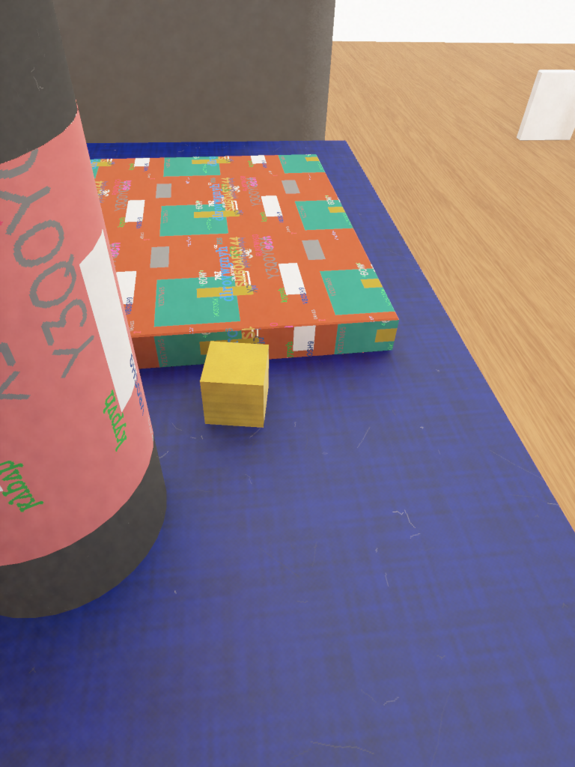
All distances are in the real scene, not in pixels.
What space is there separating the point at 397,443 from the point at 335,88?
132.82 inches

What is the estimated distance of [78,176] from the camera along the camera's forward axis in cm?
11.6

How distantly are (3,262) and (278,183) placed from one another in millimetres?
339

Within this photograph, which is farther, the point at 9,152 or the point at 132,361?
the point at 132,361

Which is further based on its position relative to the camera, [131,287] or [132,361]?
[131,287]

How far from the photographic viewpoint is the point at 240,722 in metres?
0.164

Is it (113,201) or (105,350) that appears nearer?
(105,350)

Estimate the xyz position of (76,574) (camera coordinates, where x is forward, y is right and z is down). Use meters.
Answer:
(0.175, -0.072, 0.066)

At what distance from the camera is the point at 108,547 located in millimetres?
178

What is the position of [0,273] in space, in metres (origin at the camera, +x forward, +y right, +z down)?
(0.103, -0.058, -0.022)

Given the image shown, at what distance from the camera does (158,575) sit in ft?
0.651

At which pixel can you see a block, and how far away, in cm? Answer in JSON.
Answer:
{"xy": [235, 383], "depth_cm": 23.4}

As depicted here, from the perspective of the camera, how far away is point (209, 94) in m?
0.654

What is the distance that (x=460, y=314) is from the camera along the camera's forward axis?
4.752ft

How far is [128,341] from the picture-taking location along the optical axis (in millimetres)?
159

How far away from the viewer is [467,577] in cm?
20.2

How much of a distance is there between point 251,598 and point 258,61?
0.655m

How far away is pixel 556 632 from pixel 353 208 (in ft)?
1.140
